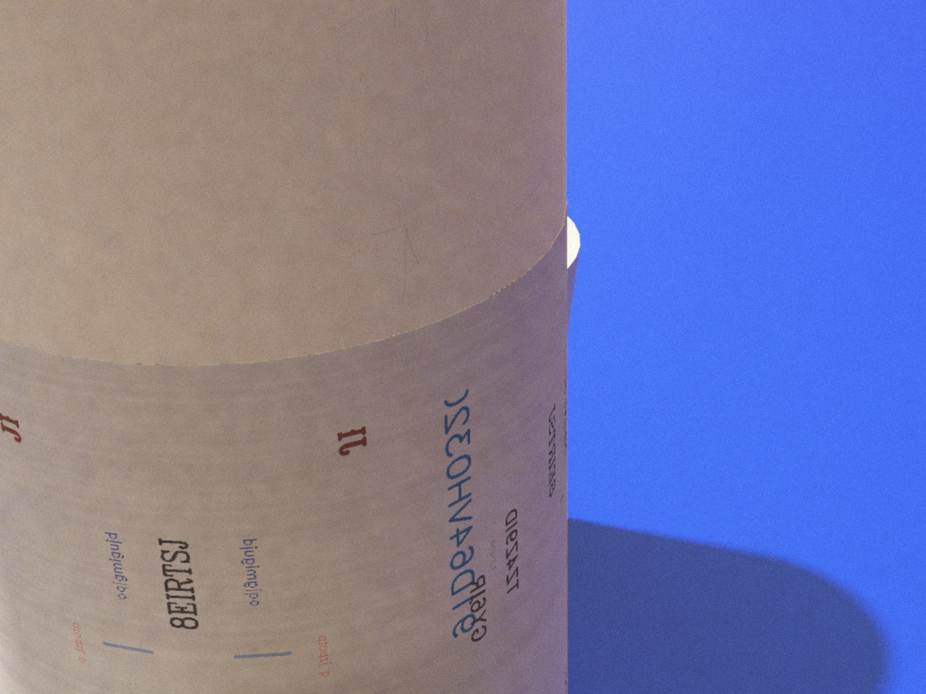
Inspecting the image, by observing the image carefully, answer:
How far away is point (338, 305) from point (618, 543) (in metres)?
0.244

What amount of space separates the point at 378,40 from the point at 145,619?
0.080 m

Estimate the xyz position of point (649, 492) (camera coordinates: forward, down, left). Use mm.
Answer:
(452, 38, -48)

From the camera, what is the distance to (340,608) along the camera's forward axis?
0.220m

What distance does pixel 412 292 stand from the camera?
0.204 meters

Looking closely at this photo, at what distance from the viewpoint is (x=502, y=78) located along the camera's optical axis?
202mm

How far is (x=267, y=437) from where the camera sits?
205 millimetres

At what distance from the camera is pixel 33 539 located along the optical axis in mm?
221

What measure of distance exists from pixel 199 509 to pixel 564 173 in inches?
2.56

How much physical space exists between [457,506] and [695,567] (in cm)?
21.2

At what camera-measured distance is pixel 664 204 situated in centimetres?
60.8

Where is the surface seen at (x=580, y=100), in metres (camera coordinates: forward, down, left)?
(0.697, -0.098, -0.047)

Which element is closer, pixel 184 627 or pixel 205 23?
pixel 205 23

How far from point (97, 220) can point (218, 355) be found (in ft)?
0.068

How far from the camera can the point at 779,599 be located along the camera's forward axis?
0.411 metres

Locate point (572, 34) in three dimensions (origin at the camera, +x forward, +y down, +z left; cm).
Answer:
(76.7, -13.7, -4.8)

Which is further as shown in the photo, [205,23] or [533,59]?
[533,59]

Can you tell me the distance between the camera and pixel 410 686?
9.06 inches

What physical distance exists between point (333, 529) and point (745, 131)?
0.478 metres

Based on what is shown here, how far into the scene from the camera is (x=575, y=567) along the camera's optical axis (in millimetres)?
425
